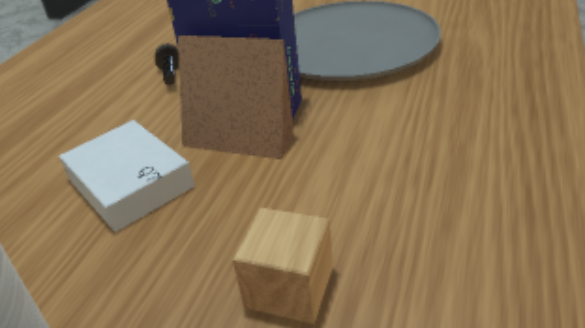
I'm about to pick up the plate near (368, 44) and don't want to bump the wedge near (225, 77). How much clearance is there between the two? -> 0.064 metres
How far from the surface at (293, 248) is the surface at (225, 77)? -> 0.146 metres
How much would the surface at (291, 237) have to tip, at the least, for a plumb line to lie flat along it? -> 90 deg
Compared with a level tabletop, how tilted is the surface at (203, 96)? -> 70 deg
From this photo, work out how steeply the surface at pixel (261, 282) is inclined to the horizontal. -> 90 deg
